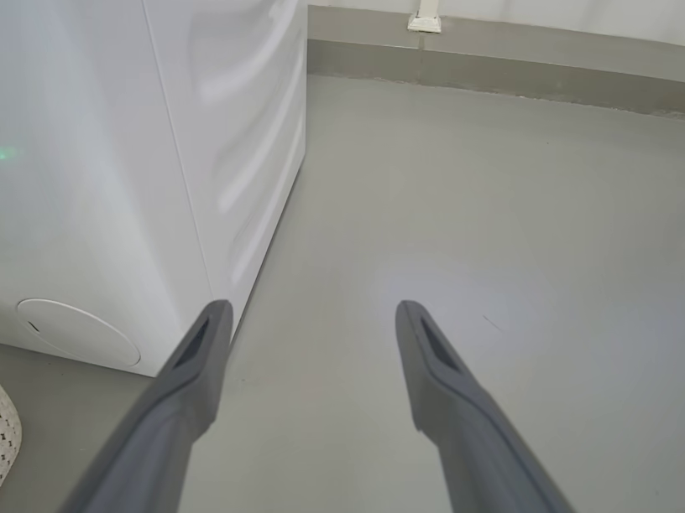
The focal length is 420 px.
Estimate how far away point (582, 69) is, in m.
0.798
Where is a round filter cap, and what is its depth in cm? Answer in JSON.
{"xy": [78, 331], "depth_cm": 33.9}
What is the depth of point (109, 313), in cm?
30.4
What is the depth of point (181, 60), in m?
0.222
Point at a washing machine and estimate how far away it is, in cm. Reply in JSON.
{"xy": [15, 112], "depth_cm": 18.4}
